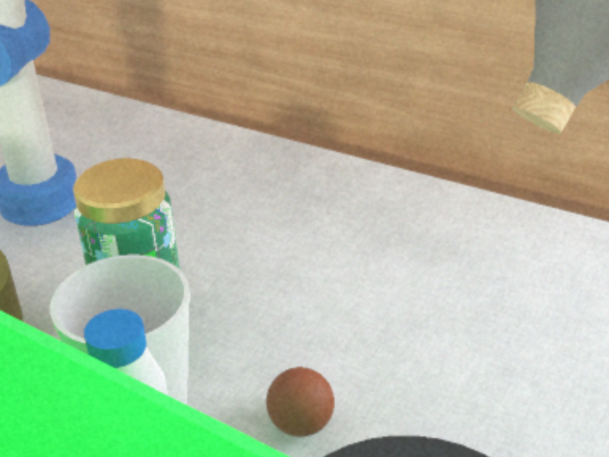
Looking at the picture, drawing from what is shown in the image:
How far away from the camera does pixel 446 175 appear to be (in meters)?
0.857

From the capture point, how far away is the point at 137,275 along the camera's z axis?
56.3cm

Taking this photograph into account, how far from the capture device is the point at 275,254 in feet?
2.362

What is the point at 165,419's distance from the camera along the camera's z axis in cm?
36.6

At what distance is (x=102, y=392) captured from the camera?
38.5 centimetres

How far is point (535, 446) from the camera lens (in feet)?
1.827
